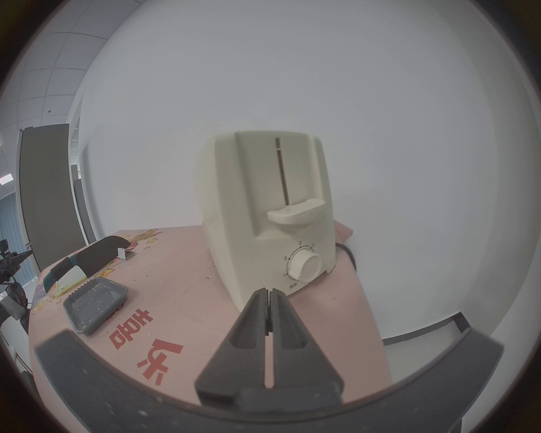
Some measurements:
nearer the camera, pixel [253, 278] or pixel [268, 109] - pixel [253, 278]
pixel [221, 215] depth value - 0.099m
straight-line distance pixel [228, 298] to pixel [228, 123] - 0.429m
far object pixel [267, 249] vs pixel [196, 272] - pixel [196, 272]
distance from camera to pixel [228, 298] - 0.153m
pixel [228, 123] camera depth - 0.370m
